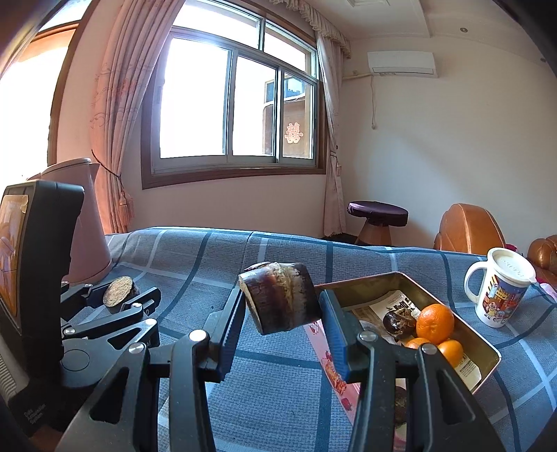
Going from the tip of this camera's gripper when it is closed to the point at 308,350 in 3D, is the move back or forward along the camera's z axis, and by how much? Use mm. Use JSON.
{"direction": "forward", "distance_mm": 77}

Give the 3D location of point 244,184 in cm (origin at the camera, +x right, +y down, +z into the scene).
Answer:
(-25.4, -38.9, 147.1)

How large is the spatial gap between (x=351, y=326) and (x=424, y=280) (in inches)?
10.87

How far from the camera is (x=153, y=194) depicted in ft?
3.238

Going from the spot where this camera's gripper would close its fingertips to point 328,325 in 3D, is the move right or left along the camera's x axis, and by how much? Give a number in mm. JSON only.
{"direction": "right", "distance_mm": 22}

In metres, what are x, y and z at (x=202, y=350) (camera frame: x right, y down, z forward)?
(-0.030, 0.042, 0.070)

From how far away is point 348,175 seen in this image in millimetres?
2372

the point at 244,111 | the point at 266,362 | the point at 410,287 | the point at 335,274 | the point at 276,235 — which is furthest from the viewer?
the point at 244,111

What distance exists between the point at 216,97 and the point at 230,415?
63.00 inches

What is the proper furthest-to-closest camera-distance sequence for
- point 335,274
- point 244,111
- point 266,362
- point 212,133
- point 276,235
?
point 244,111
point 212,133
point 276,235
point 335,274
point 266,362

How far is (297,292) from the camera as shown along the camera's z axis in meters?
0.106

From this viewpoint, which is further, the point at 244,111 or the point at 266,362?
the point at 244,111

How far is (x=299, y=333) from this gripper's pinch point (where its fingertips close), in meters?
0.128

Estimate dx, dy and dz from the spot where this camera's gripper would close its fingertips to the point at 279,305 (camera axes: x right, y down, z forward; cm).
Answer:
(-0.2, -0.4, -2.8)

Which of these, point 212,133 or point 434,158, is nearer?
point 212,133

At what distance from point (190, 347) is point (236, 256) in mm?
270

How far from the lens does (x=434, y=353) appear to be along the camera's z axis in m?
0.058

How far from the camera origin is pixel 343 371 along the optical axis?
6.6 cm

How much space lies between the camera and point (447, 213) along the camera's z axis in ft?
4.470

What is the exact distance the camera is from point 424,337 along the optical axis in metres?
0.174

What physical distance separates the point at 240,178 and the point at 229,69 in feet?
2.813

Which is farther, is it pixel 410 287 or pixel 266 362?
pixel 410 287

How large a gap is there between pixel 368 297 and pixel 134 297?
277 millimetres

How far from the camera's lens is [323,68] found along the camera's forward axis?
65.70 inches

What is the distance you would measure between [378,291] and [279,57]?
218.4cm

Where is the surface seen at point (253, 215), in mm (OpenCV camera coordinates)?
(-207, -185, 1602)

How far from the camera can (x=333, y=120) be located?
197.8cm
